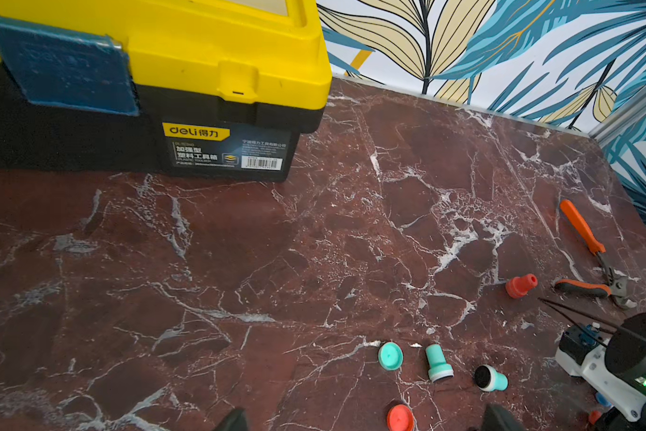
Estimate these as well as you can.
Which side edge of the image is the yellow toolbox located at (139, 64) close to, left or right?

left

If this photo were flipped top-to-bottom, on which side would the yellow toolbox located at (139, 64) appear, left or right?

left

